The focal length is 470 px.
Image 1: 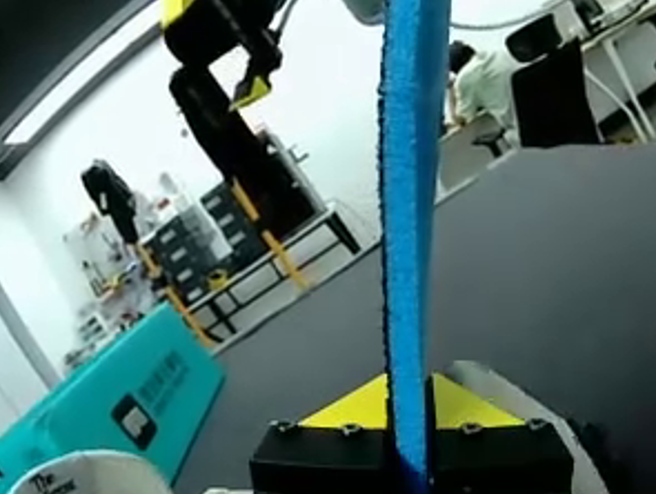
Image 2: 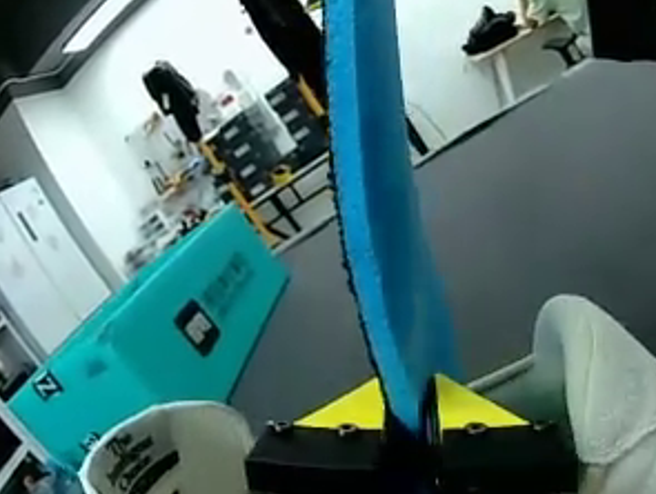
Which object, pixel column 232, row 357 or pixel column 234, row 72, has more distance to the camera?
pixel column 234, row 72
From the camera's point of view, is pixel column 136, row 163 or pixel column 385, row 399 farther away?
pixel column 136, row 163
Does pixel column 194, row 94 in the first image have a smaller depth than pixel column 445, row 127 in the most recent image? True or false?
true
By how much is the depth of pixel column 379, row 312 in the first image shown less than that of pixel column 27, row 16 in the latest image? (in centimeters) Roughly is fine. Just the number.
230
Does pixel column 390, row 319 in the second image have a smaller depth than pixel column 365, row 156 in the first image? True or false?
true
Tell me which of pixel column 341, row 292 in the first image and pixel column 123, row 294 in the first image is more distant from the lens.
pixel column 123, row 294 in the first image
